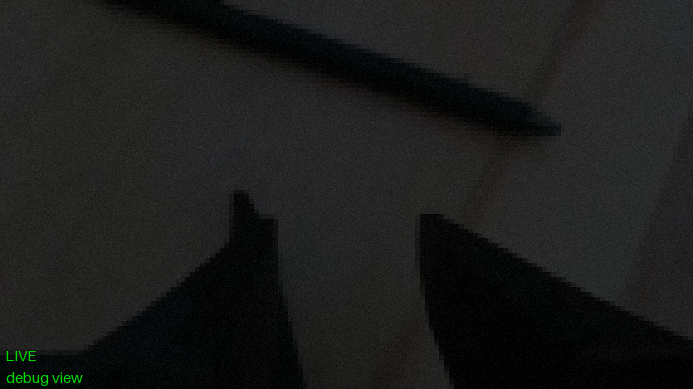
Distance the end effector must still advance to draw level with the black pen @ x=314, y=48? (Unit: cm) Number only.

5.4

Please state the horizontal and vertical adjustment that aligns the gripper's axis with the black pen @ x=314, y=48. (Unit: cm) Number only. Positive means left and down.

(0.4, -2.8)

